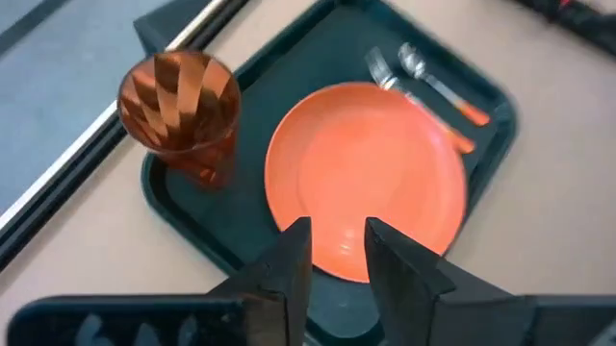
Looking down the gripper's axis, the fingertips are behind the tray at 311,59 by forty-one centimetres.
For a straight-on approach to the tray at 311,59, shift the end effector one centimetre left and six centimetres up.
By my estimate, the plate at 362,159 is forty-three centimetres from the camera.
From the hand's current position, the plate at 362,159 is to the right.
